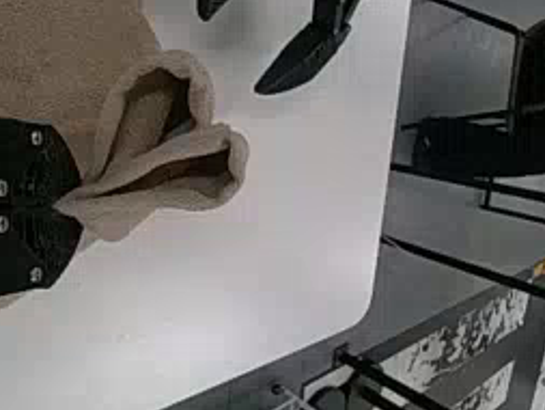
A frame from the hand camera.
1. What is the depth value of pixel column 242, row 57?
About 426 mm from the camera.
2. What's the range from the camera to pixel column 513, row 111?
Estimated at 1804 mm.
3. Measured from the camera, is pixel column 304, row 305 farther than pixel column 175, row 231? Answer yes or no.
Yes.
